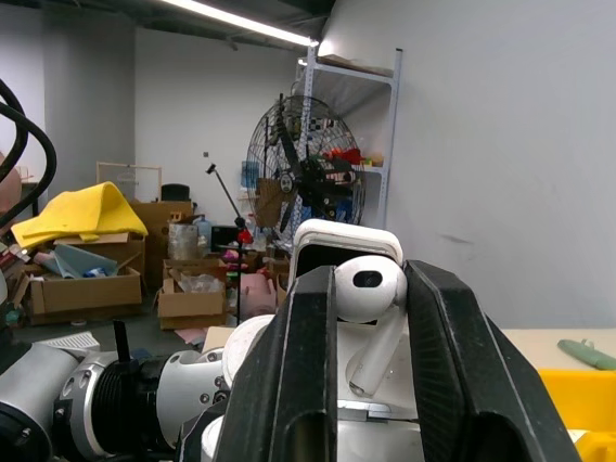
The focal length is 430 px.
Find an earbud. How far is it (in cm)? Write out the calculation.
Location: (370, 282)
Edges: (370, 256), (370, 395)
Size in pixels = 395 − 256 = 139 px
Physical size ≈ 3.4 cm
Depth = focal length × physical size / size in pixels = 430 × 3.4 / 139 = 10.5 cm
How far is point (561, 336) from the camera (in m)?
0.821
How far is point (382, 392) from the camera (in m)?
0.110
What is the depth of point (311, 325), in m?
0.068
